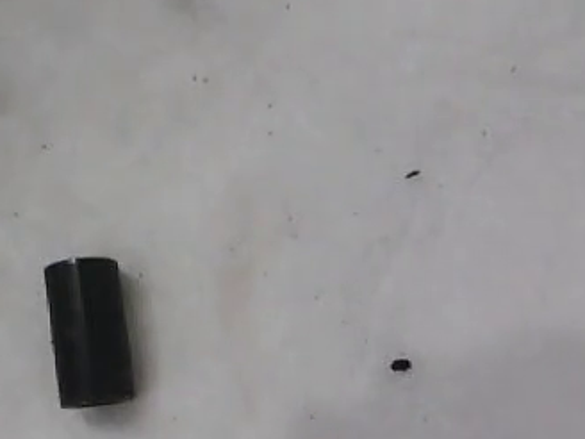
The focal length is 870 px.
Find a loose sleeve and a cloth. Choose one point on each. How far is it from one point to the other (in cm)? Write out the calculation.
Loose sleeve: at (88, 332), depth: about 20.4 cm
Cloth: at (484, 225), depth: about 20.5 cm
Gap across the image: about 9.6 cm
Depth gap = 20.5 - 20.4 = 0.1 cm
Distance = sqrt(gap across the image^2 + depth gap^2) = sqrt(9.6^2 + 0.1^2) = 9.6 cm
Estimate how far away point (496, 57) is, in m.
0.207
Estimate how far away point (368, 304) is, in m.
0.207
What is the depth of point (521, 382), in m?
0.201
